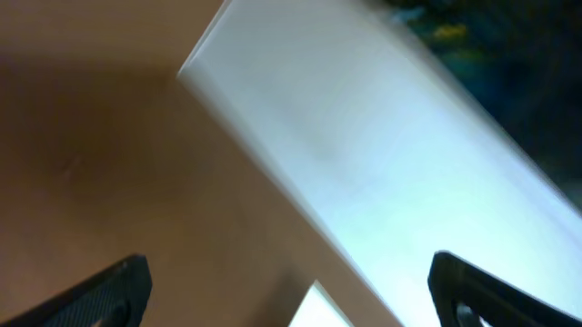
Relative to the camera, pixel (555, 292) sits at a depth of 20.2 in.
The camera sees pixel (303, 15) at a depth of 24.2 in.
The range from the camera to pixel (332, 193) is 25.8 in.
